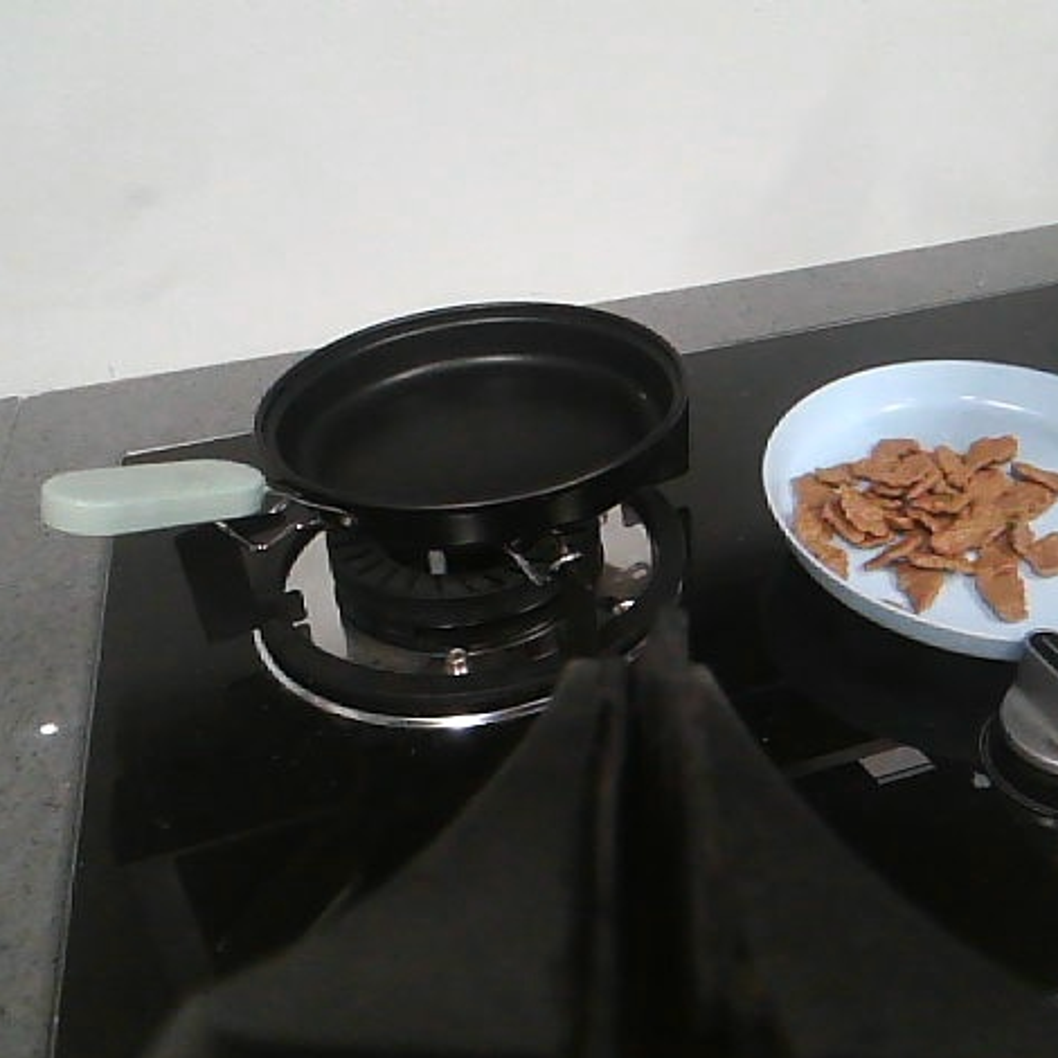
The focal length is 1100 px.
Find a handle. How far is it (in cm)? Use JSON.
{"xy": [118, 500], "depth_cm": 33.3}
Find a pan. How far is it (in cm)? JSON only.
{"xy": [494, 426], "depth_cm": 45.9}
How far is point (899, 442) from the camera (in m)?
0.50
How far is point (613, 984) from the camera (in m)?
0.07
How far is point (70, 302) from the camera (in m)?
0.62
